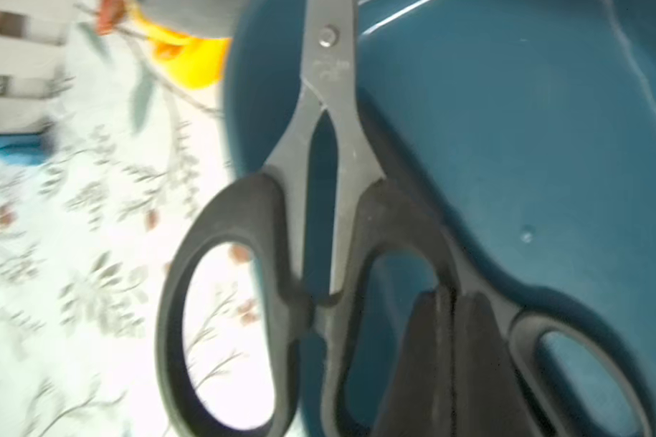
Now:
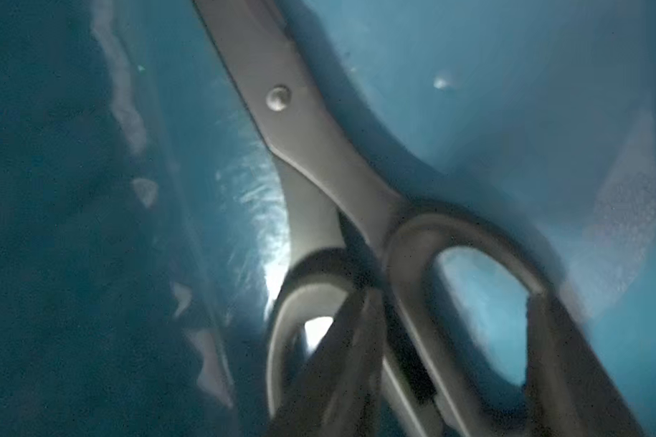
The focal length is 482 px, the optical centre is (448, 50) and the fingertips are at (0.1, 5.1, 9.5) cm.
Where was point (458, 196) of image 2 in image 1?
[552, 305]
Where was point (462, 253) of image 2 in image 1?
[561, 337]
